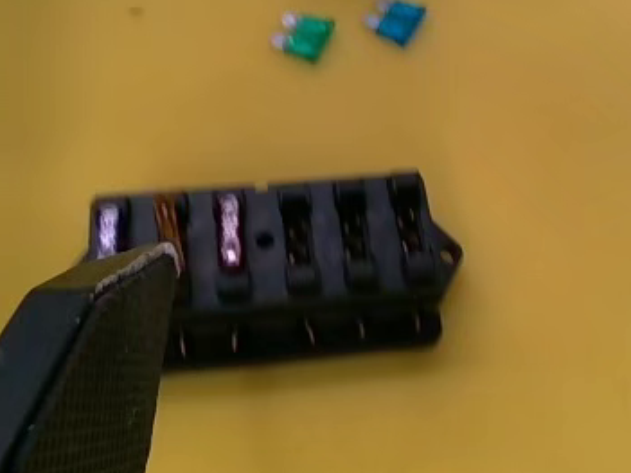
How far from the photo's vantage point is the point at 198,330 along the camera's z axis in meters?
0.183

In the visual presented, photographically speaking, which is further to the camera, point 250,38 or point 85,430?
point 250,38

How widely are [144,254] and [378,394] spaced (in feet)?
0.379

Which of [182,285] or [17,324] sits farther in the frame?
[182,285]

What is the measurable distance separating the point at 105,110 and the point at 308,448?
0.124 metres

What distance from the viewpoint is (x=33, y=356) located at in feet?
0.220

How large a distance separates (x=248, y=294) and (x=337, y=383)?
4.0 cm

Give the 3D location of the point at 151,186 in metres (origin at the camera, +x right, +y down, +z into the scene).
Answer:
(-0.051, -0.016, 0.219)

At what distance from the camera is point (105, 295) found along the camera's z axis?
3.02 inches

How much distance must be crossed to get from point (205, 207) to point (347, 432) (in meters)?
0.071

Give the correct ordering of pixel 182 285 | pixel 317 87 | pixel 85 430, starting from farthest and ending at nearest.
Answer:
pixel 317 87 > pixel 182 285 > pixel 85 430

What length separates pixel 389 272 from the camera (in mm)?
181

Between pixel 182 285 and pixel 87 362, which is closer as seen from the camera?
pixel 87 362

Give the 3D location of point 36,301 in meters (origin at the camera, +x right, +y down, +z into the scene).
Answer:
(-0.029, 0.007, 0.074)

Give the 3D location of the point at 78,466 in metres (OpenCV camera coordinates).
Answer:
(-0.023, 0.022, 0.070)

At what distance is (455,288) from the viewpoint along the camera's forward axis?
0.209m

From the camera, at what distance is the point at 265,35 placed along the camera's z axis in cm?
24.4

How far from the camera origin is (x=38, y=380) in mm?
65

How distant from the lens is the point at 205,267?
181 millimetres

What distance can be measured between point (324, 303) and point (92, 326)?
11.0 cm

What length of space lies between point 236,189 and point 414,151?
0.222 ft

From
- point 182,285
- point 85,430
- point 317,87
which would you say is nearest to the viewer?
point 85,430

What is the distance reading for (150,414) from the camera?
9.3 cm
